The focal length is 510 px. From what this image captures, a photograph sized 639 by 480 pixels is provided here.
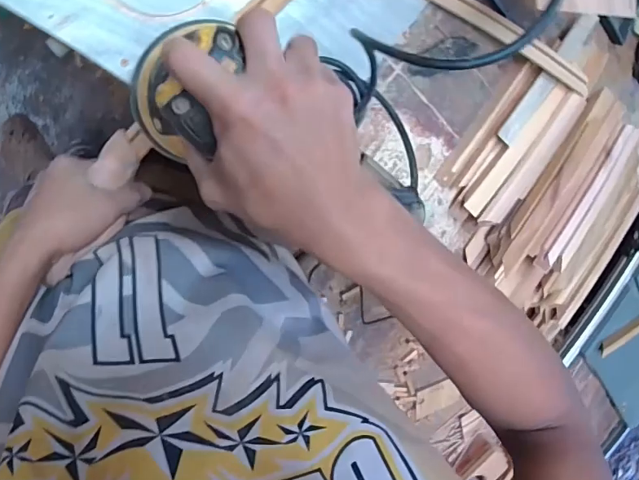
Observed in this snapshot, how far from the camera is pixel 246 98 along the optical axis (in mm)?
253

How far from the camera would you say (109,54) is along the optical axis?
1.212ft

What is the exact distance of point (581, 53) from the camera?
53.6 cm

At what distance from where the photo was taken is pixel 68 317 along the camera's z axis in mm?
286

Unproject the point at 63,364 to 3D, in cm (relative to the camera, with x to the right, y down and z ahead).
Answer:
(-14.6, 7.0, 25.6)

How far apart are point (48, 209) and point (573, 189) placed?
54.3cm

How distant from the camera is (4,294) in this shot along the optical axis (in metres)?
0.299

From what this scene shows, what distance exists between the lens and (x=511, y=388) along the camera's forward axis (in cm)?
29.5

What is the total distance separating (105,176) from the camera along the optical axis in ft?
1.227

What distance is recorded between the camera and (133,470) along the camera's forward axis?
0.662 ft

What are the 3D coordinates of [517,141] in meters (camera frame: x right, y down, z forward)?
(0.226, -0.115, 0.537)

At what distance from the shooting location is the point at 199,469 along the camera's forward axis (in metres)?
0.220

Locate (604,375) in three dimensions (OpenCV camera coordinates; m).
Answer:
(0.587, 0.252, 0.877)
